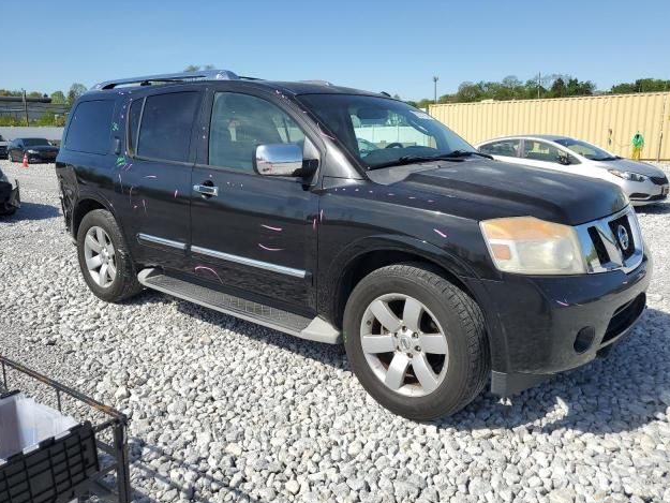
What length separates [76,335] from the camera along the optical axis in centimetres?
443

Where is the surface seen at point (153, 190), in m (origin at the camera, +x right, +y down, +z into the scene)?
(-1.36, -0.46, 4.26)

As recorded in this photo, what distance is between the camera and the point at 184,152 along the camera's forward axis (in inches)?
162

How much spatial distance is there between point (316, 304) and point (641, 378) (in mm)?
2096

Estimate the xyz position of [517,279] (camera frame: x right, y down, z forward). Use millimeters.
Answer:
(853, 130, 2641)

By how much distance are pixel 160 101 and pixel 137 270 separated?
1.43 metres

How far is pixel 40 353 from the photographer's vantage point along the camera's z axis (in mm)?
4097

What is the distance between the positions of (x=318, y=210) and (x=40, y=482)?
1.96 m

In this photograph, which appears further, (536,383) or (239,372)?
(239,372)

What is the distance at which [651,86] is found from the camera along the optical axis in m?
55.1

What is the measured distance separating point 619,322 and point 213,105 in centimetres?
293

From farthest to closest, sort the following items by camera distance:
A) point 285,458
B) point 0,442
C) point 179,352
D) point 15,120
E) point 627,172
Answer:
point 15,120
point 627,172
point 179,352
point 285,458
point 0,442

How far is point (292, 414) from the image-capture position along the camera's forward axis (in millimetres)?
3219

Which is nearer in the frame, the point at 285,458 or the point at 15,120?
the point at 285,458

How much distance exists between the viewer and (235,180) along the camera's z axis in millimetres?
3704

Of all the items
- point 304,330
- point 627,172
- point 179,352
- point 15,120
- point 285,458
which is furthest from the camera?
point 15,120

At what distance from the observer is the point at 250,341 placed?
422 cm

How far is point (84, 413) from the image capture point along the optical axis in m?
3.23

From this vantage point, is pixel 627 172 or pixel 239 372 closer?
pixel 239 372

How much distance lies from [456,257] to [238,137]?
182 centimetres

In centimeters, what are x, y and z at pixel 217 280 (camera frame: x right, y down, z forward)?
(-84, 21, 402)

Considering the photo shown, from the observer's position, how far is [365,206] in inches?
122

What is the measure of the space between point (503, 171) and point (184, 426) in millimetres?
2373
